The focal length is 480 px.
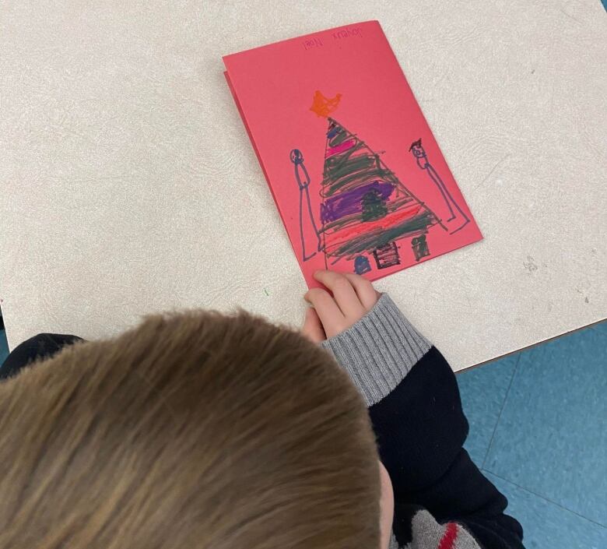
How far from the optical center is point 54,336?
443 mm

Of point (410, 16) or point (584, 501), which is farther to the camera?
point (584, 501)

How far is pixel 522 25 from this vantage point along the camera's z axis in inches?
23.3

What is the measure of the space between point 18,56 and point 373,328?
0.49 meters

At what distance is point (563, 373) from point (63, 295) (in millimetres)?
966

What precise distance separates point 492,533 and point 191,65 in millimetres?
592

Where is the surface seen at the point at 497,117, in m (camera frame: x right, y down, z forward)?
(0.23, -0.18, 0.56)

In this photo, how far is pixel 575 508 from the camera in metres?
0.94

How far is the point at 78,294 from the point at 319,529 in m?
0.34

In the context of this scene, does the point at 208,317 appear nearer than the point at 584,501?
Yes

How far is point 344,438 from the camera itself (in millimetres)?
268

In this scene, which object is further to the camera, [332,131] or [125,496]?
[332,131]

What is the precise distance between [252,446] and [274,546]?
0.15ft

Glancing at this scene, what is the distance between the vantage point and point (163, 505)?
219 mm

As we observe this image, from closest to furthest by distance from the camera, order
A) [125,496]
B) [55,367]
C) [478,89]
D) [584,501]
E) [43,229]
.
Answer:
[125,496] < [55,367] < [43,229] < [478,89] < [584,501]

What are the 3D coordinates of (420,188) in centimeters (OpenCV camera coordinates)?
(13, -10, 53)

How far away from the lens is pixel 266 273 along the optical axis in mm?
498

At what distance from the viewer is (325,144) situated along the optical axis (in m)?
0.52

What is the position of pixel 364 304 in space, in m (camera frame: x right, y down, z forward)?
(0.06, 0.03, 0.49)

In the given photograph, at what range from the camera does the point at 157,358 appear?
0.26 meters

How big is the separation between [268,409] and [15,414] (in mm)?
130

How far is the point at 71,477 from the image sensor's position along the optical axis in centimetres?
22

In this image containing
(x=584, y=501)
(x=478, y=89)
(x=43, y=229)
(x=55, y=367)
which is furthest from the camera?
(x=584, y=501)
